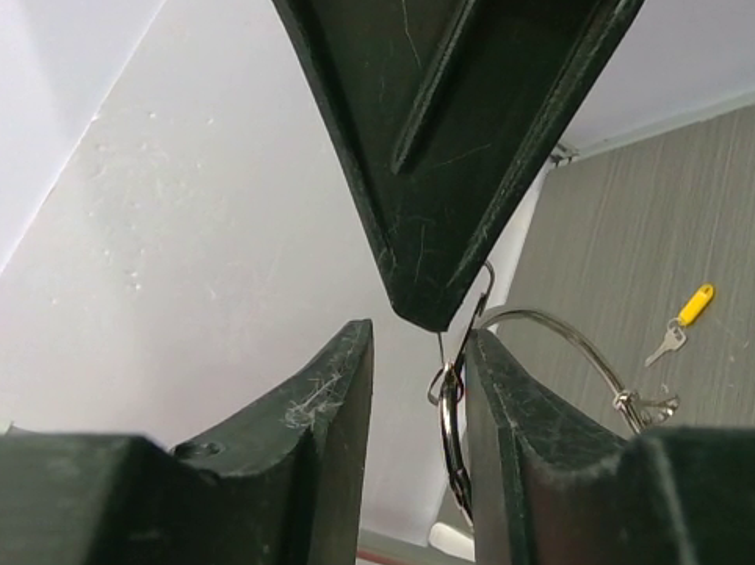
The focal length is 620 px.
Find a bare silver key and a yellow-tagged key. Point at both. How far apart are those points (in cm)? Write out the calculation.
Bare silver key: pixel (672, 340), depth ≈ 61.3 cm
Yellow-tagged key: pixel (704, 293), depth ≈ 60.2 cm
Difference across the image ≈ 5.4 cm
Depth difference = 61.3 − 60.2 = 1.1 cm
Distance = √(difference across the image² + depth difference²) = √(5.4² + 1.1²) = 5.5 cm
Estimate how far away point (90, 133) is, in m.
0.66
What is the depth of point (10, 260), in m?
0.62
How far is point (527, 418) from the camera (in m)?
0.09
